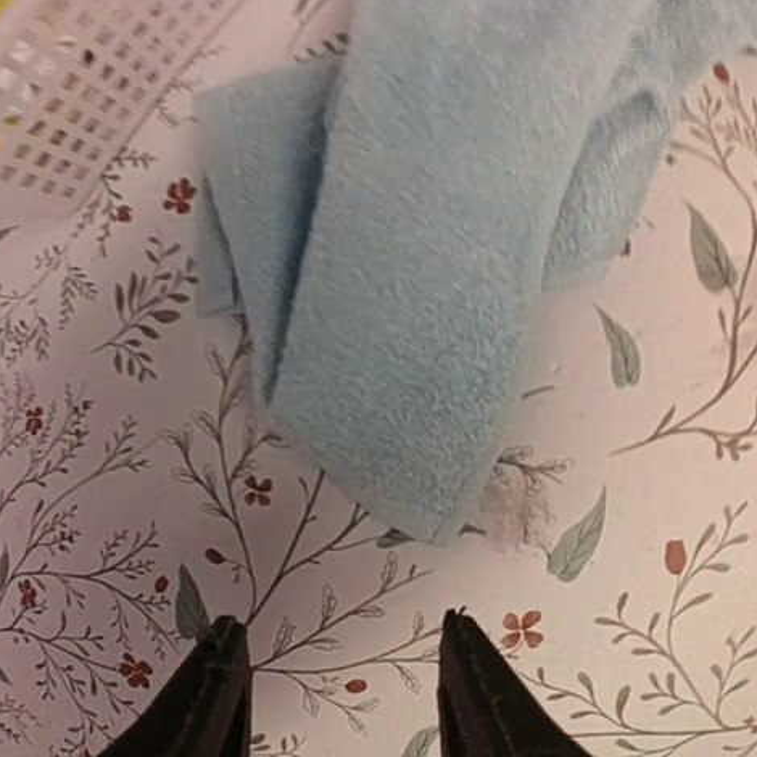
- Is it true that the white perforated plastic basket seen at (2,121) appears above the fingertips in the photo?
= yes
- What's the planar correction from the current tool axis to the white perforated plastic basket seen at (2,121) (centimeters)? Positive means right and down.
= [-11.9, -9.7]
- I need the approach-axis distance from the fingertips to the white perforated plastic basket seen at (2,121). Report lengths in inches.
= 4.4
